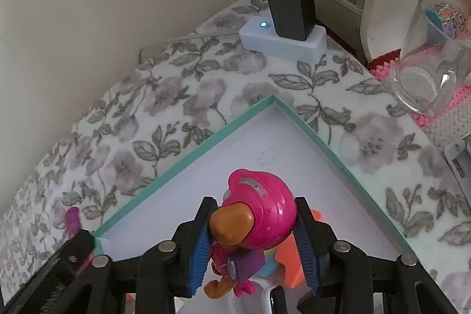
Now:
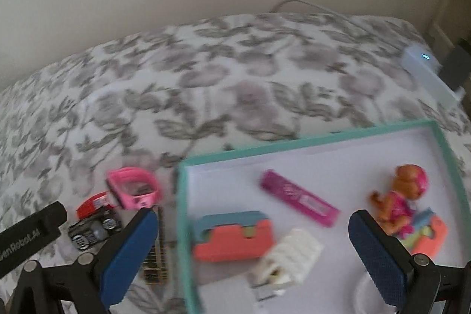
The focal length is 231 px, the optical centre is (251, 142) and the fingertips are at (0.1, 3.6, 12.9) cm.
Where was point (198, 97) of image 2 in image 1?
[96, 180]
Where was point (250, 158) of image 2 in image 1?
[130, 213]
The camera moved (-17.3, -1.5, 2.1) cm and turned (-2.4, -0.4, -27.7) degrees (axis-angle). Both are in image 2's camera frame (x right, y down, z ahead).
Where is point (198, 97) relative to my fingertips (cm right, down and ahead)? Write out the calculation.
In image 1: (96, 180)
Lens distortion: too large to triangulate
Estimated depth ≈ 28.2 cm
Right of the camera ≈ -6.6 cm
Down from the camera ≈ -5.7 cm
Offset = (right, down, depth) - fingertips = (-6.6, -5.7, 28.2) - (0.1, 3.6, 12.9) = (-6.7, -9.3, 15.3) cm
Between the fingers? no
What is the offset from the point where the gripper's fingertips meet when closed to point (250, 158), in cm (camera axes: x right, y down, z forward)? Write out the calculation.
In image 1: (130, 213)
Lens distortion: too large to triangulate
Estimated depth ≈ 22.6 cm
Right of the camera = (x - centre x) * depth / focal length = (250 - 251) * 22.6 / 231 = -0.1 cm
Down from the camera = (y - centre y) * depth / focal length = (158 - 142) * 22.6 / 231 = 1.6 cm
Offset = (right, down, depth) - fingertips = (-0.1, 1.6, 22.6) - (0.1, 3.6, 12.9) = (-0.2, -2.0, 9.7) cm
Between the fingers? no
